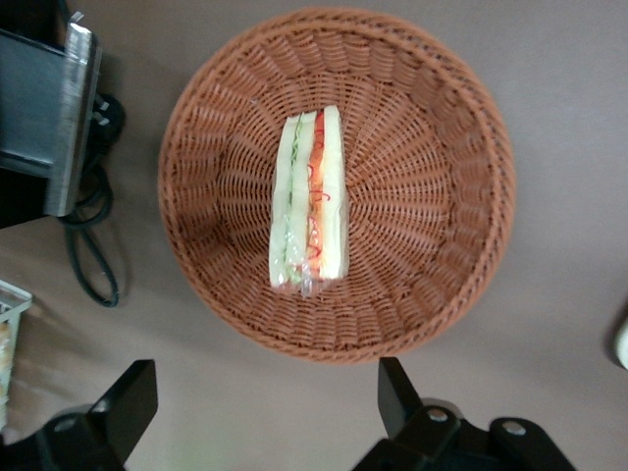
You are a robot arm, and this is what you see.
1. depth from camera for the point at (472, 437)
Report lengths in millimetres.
approximately 98 millimetres
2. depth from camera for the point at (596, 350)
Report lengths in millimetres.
approximately 366 millimetres
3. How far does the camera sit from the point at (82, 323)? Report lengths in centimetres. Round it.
approximately 46 centimetres
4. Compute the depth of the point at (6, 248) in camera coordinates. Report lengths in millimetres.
approximately 445 millimetres
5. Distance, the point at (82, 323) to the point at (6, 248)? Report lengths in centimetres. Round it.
approximately 12 centimetres
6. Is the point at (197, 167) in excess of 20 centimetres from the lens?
yes
